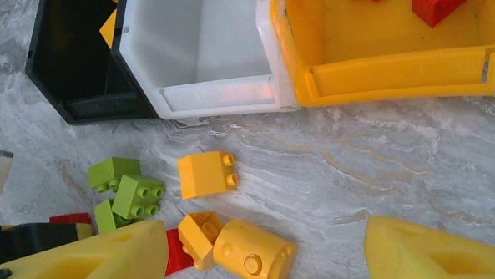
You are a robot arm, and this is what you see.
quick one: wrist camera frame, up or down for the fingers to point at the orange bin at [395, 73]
up
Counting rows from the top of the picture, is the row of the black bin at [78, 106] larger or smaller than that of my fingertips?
Smaller
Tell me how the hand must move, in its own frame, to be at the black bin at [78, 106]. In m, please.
left: 0.173; down: 0.054; forward: 0.207
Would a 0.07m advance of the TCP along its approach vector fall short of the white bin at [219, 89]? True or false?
True
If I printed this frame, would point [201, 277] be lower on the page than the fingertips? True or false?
True
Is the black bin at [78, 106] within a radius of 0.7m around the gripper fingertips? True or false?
True
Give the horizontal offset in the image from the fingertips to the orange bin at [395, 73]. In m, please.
right: 0.074
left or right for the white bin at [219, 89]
left
